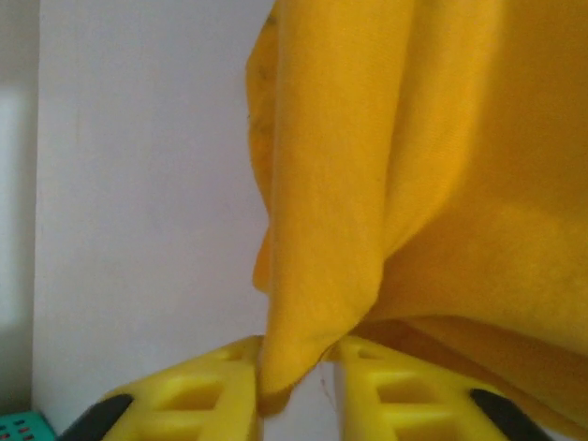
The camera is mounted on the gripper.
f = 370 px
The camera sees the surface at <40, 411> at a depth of 35.0 cm.
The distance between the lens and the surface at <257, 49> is 13.6 cm.
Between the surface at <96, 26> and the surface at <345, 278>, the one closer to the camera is the surface at <345, 278>.
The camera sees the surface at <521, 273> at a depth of 7.4 cm.
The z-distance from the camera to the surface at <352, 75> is 7.9 cm.
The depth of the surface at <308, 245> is 7.8 cm.
